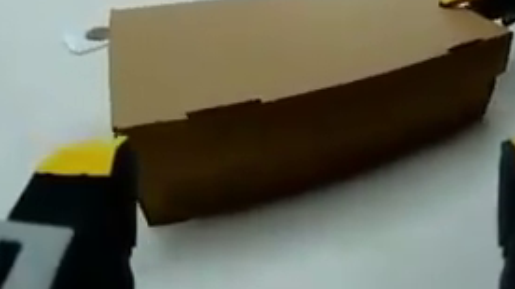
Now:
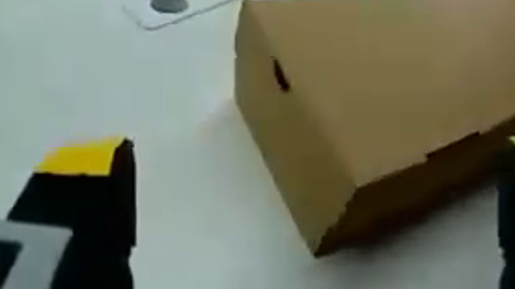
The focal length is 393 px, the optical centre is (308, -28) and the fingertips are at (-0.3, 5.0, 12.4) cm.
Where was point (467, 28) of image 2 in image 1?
[340, 19]
